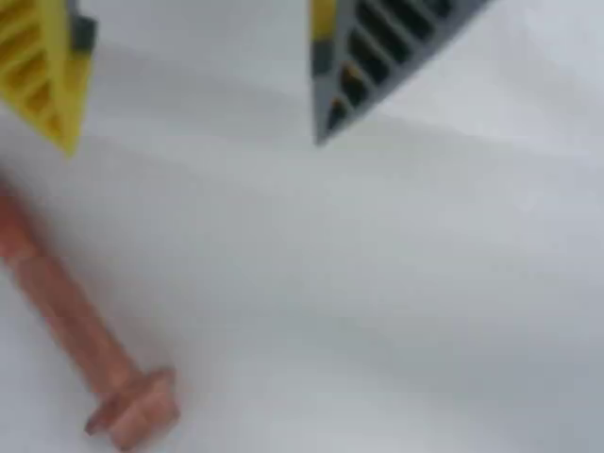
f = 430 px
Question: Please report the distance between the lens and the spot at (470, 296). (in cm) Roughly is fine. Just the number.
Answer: 19

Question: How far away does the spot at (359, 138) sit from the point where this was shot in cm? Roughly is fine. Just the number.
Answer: 19

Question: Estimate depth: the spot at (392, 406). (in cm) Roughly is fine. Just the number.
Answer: 18

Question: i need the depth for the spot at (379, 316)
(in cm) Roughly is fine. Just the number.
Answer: 18

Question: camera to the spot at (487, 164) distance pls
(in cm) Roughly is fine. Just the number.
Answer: 20

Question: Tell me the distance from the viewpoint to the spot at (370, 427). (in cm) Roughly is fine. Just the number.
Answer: 18

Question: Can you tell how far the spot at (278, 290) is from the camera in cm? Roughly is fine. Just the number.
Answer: 18

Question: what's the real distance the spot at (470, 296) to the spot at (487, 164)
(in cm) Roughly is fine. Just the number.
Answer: 6

